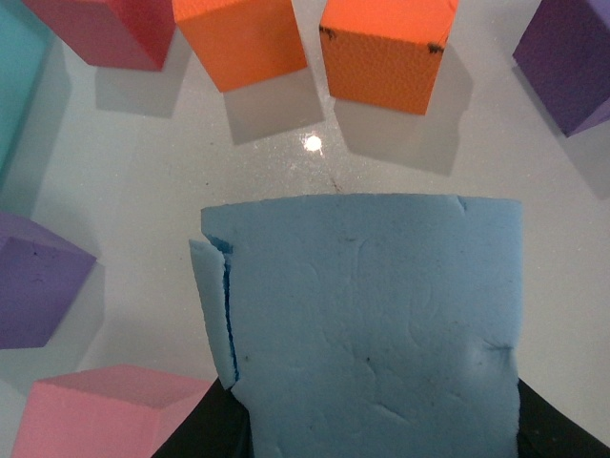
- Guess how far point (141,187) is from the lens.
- 0.249m
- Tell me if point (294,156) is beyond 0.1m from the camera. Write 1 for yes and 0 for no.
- 1
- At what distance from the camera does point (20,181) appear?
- 0.265m
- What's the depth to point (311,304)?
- 0.069m
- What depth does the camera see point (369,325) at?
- 0.067m
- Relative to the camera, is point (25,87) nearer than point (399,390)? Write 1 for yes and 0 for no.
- 0
